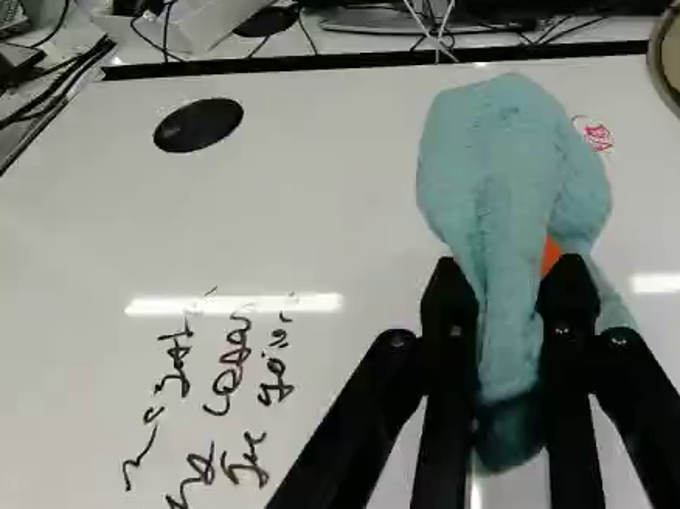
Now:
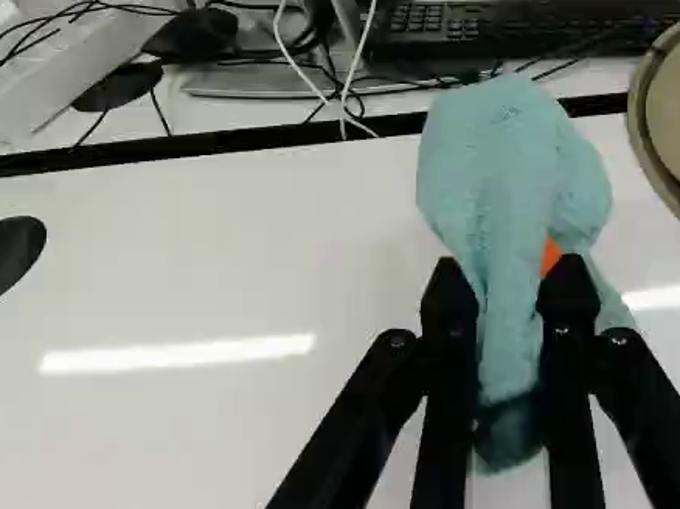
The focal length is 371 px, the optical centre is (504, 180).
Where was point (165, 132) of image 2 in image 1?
[313, 52]
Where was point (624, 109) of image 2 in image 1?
[645, 51]
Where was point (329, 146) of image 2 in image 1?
[431, 66]
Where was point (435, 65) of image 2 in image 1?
[504, 14]
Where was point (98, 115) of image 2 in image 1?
[261, 39]
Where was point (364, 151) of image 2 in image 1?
[456, 70]
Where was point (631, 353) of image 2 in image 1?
on the gripper
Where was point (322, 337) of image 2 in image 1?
hidden
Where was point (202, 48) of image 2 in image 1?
out of view
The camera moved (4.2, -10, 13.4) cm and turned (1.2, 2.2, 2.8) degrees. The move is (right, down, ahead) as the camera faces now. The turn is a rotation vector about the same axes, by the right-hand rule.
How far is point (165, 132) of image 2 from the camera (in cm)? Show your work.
Match in image 1: (313, 52)
Lens distortion: small
With the camera's turn undone = (313, 52) rotated by (-1.2, -2.2, -2.8) degrees = (290, 68)
Parallax in x = 290 - 165 = 125 px
Pixels from centre = 290 - 504 = -214 px
Depth = (focal length × move right - pixels from centre × move ahead) / parallax = (371 × 4.2 - (-214) × 13.4) / 125 = (1558.2 - (-2867.6)) / 125 = 4425.8 / 125 = 35.4 cm
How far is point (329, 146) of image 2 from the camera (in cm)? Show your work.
Match in image 1: (431, 66)
Lens distortion: small
With the camera's turn undone = (431, 66) rotated by (-1.2, -2.2, -2.8) degrees = (411, 78)
Parallax in x = 411 - 329 = 82 px
Pixels from centre = 411 - 504 = -93 px
Depth = (focal length × move right - pixels from centre × move ahead) / parallax = (371 × 4.2 - (-93) × 13.4) / 82 = (1558.2 - (-1246.2)) / 82 = 2804.4 / 82 = 34.2 cm
